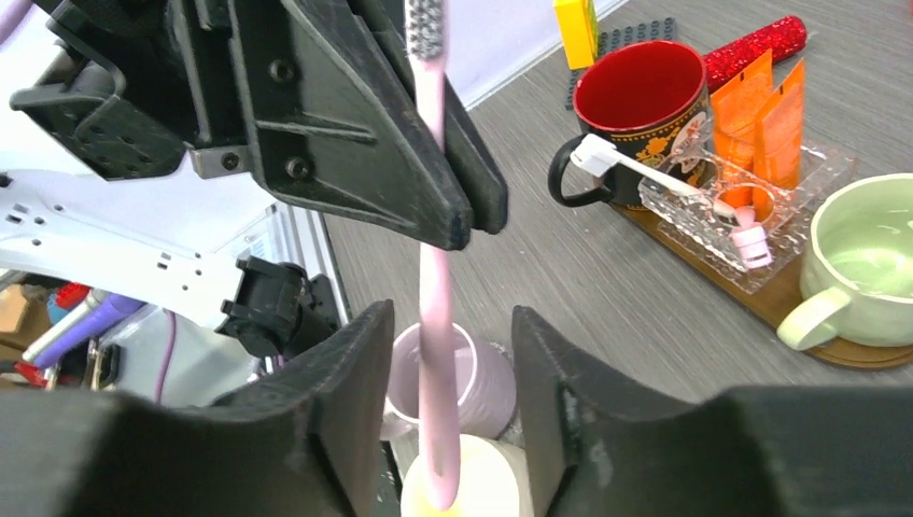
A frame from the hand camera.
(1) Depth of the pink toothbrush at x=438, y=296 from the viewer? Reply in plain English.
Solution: The camera sees the pink toothbrush at x=438, y=296 at a depth of 0.134 metres.
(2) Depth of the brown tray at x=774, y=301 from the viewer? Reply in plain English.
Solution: The camera sees the brown tray at x=774, y=301 at a depth of 0.359 metres.
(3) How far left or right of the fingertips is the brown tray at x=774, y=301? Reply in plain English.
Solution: To be in line with the brown tray at x=774, y=301, the fingertips should slide 0.248 metres to the right.
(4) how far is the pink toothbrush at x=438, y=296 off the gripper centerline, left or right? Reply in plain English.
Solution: The TCP must translate sideways to align with the pink toothbrush at x=438, y=296, by 0.003 metres to the left.
